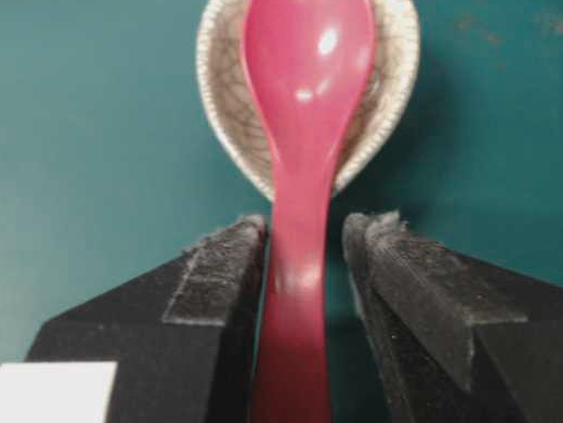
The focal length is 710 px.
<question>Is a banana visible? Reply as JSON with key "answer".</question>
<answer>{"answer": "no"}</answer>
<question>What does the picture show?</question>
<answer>A glossy pink spoon lies over a cream, crackle-patterned dish-like object on a teal surface, with dark gripper fingers on either side of its handle.</answer>
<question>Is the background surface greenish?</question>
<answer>Yes, the background surface is a dark teal green.</answer>
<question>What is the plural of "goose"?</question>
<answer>Geese</answer>
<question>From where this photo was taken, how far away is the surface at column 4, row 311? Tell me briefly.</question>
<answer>It's 193mm away.</answer>
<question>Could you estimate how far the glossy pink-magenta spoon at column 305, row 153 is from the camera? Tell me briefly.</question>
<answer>Estimated at 186mm.</answer>
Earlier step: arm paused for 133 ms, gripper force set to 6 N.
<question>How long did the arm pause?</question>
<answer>The arm paused for 133 ms.</answer>
